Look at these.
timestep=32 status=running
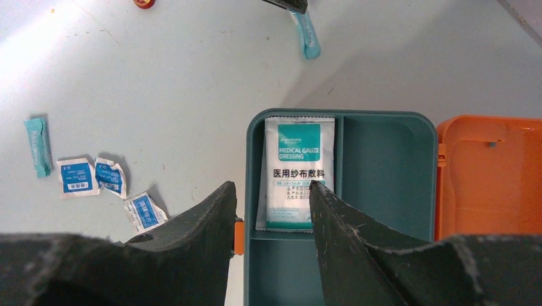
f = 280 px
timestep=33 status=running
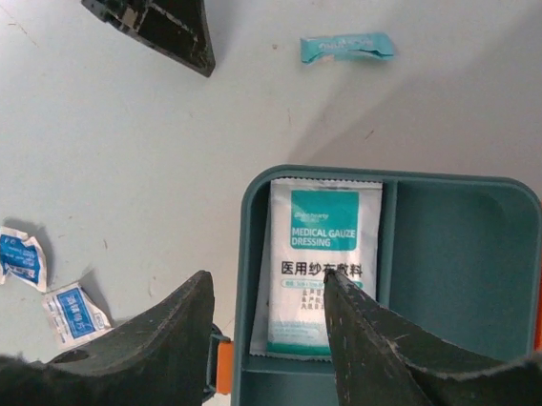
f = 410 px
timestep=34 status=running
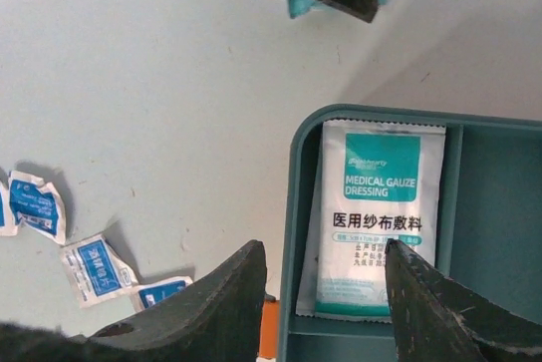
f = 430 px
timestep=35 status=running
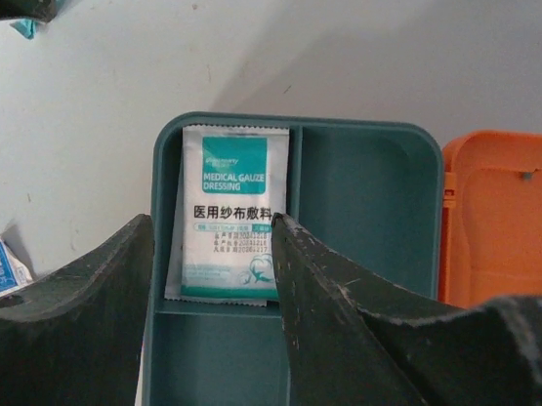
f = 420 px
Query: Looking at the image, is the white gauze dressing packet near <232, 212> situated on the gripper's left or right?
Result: right
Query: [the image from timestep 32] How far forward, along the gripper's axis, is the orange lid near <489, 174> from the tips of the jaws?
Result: roughly 8.2 centimeters
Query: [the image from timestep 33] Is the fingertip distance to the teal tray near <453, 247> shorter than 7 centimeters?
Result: no
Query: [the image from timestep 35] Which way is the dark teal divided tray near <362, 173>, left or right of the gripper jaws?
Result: right
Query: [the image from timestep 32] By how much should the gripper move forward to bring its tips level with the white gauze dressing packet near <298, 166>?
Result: roughly 5.9 centimeters
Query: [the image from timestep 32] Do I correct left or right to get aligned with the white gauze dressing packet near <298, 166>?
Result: right
